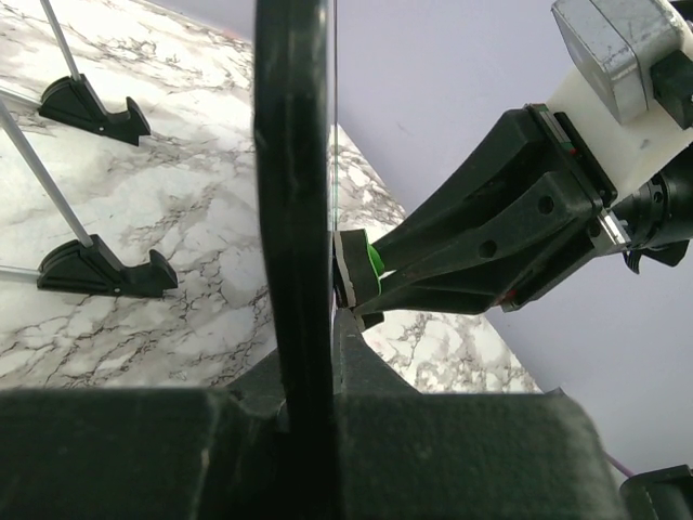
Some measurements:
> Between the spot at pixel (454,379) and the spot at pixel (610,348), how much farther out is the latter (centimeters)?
13.3 cm
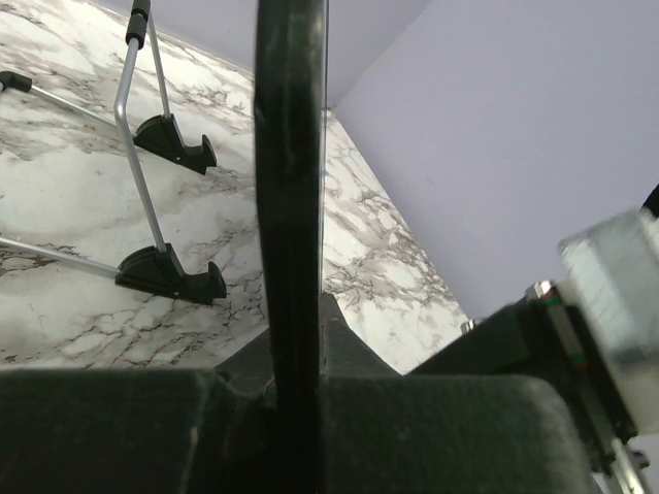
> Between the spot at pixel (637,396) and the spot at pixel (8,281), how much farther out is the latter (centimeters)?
8.5 cm
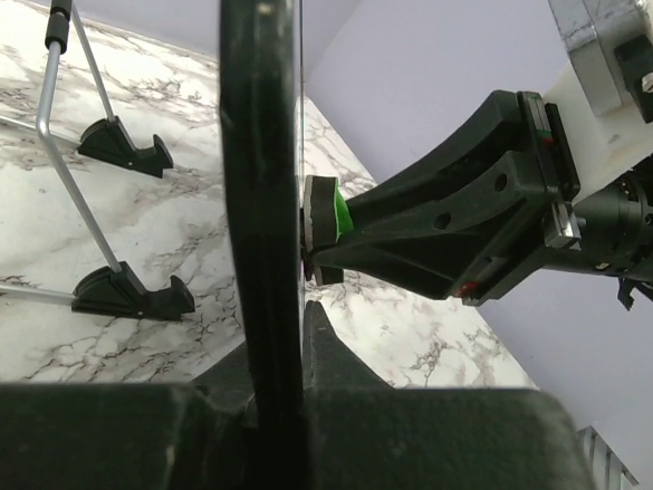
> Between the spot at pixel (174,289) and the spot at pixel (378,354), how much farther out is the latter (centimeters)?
13.6 cm
